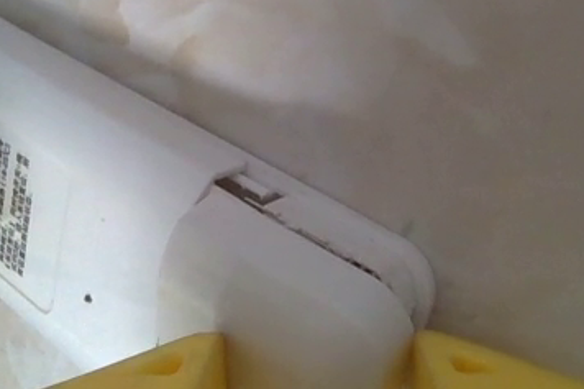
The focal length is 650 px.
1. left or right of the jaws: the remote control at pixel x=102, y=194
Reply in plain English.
Easy: left.
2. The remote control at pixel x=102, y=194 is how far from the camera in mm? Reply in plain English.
It's roughly 108 millimetres from the lens.
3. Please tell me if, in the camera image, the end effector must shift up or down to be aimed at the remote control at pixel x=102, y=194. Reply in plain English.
That's a move up.
